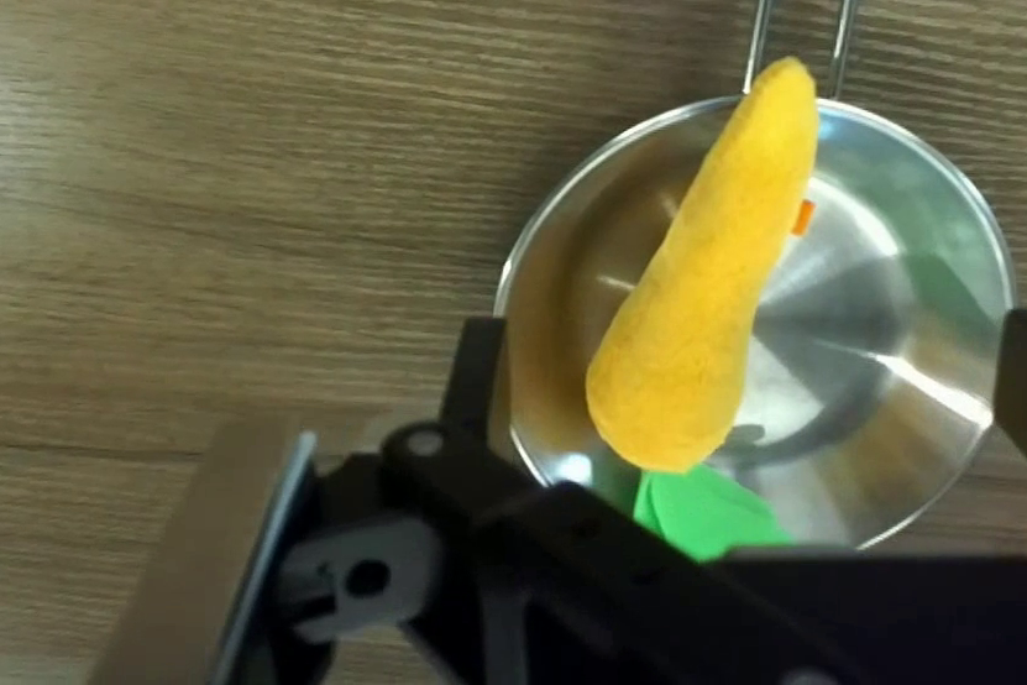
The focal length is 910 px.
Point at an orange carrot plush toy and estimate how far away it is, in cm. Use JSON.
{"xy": [710, 283], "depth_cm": 20.5}
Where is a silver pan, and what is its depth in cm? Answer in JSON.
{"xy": [849, 313], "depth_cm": 25.6}
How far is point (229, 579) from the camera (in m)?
0.090
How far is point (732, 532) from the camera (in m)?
0.251
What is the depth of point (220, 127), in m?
0.248
